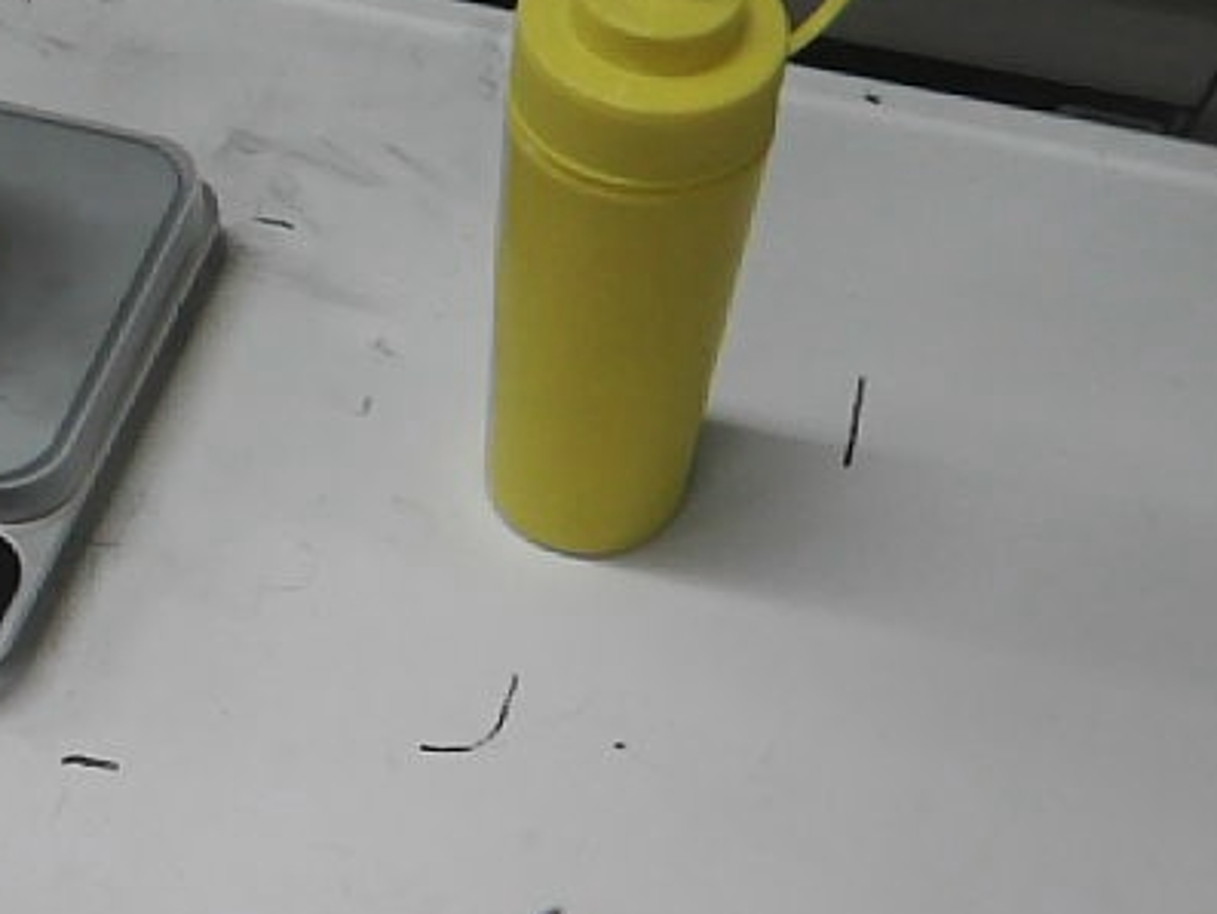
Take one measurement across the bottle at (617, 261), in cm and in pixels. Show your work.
Actual size ≈ 5.7 cm
Endpoints: (499, 249), (734, 273)
Size in pixels = √((734 - 499)² + (273 - 249)²) = 236 px
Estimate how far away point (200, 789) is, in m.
0.417
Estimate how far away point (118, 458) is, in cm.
47.2
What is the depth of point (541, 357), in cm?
37.9
